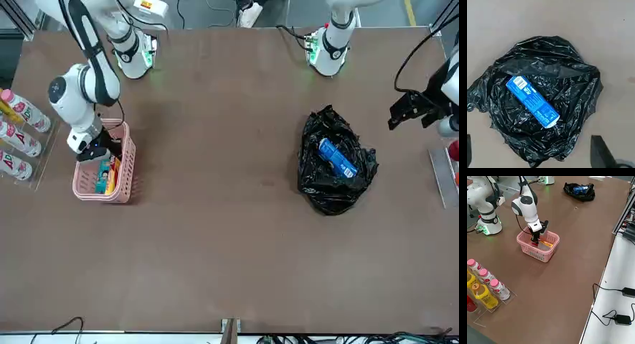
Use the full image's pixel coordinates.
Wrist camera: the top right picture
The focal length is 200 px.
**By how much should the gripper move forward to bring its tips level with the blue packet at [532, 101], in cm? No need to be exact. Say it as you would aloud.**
forty-two centimetres

